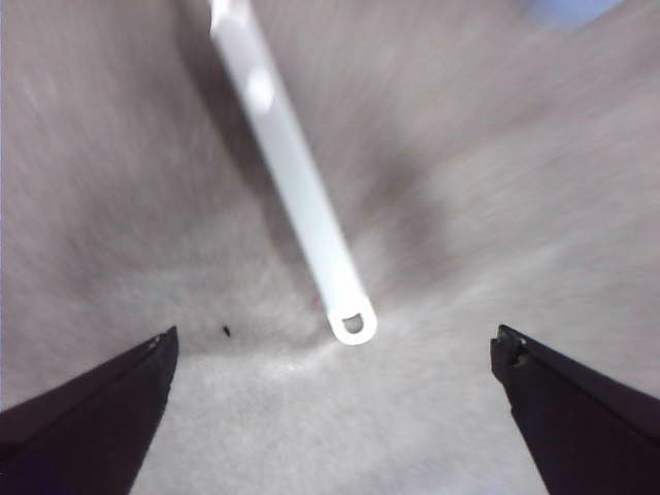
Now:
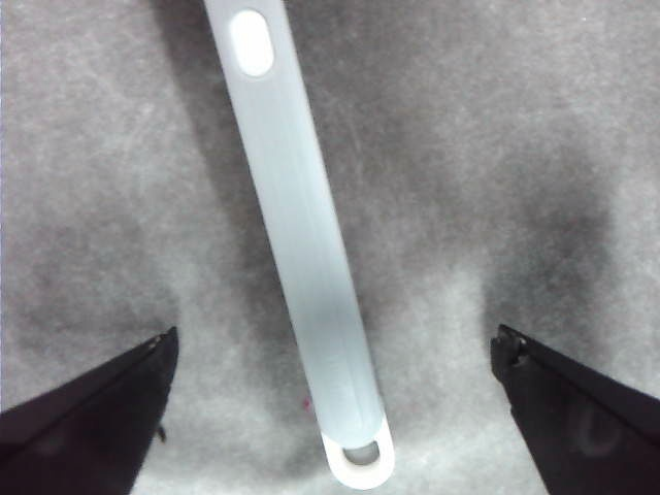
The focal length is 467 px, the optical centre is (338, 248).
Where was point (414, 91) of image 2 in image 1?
[353, 108]
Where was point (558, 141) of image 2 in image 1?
[440, 128]
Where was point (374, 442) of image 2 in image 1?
[359, 314]
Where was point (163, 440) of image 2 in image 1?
[228, 335]
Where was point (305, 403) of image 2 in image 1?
[315, 300]
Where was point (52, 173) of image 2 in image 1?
[138, 178]
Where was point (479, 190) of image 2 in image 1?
[399, 160]
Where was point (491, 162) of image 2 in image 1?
[404, 143]
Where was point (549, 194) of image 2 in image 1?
[439, 158]
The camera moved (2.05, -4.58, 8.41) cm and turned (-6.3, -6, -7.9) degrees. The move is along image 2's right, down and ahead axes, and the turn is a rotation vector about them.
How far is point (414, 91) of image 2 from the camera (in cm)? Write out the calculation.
Same point in image 1: (353, 108)
Lens distortion: small
With the camera's turn undone = (353, 108) rotated by (6.3, 6, 7.9) degrees = (428, 55)
Shift in y = 55 - 91 = -36 px
Pixels from centre = 55 - 248 = -193 px
Depth = (focal length * move down - pixels from centre * move ahead) / shift = (467 * (-4.58) - (-193) * 8.41) / (-36) = (-2138.86 - (-1623.13)) / (-36) = -515.73 / (-36) = 14.3 cm
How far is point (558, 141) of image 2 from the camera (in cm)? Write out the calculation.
Same point in image 1: (440, 128)
Lens distortion: small
With the camera's turn undone = (440, 128) rotated by (6.3, 6, 7.9) degrees = (518, 87)
Shift in y = 87 - 141 = -54 px
Pixels from centre = 87 - 248 = -161 px
Depth = (focal length * move down - pixels from centre * move ahead) / shift = (467 * (-4.58) - (-161) * 8.41) / (-54) = (-2138.86 - (-1354.01)) / (-54) = -784.85 / (-54) = 14.5 cm
